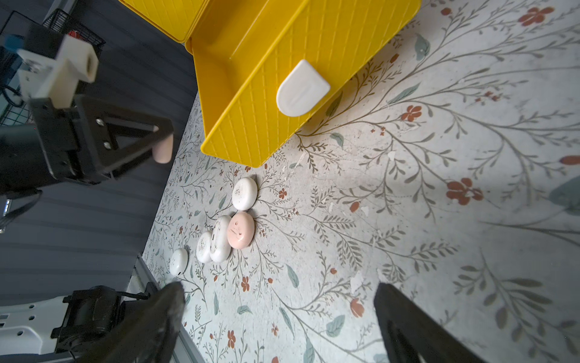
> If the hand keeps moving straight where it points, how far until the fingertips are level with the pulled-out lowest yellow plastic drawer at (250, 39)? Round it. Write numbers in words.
Twenty-seven centimetres.
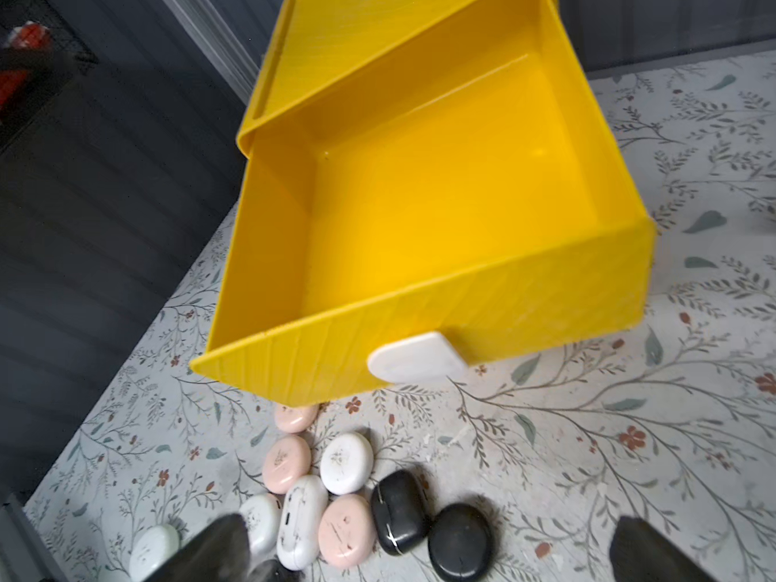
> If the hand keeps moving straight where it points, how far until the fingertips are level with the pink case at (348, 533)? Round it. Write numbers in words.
Fourteen centimetres.
